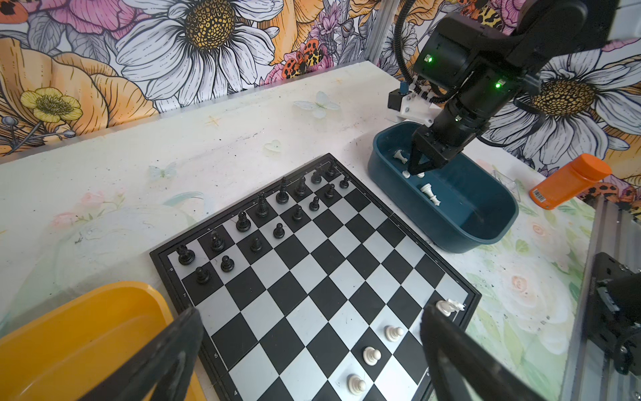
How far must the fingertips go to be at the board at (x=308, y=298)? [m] The gap is 0.198 m.
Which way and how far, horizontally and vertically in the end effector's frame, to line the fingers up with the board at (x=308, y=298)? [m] Aligning the claw with the board at (x=308, y=298) in the gripper's own frame takes 0.003 m to the left and 0.146 m down.
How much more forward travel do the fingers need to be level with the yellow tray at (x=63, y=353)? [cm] 7.0 cm.
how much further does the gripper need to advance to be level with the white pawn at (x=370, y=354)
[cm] Approx. 8.6 cm.
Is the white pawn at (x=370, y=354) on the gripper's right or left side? Right, as far as I can tell.
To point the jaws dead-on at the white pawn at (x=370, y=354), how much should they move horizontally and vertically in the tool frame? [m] It's 0.067 m to the right and 0.174 m down.
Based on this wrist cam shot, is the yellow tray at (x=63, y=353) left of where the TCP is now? Yes
